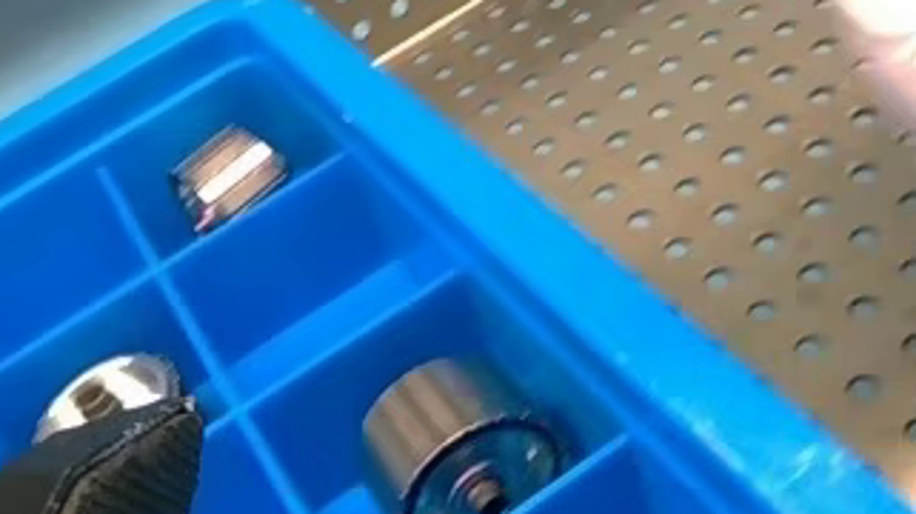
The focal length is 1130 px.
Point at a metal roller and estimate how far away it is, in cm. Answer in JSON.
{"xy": [458, 444], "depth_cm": 19.4}
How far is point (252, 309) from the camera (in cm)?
26.1
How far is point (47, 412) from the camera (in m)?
0.239
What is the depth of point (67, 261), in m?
0.282
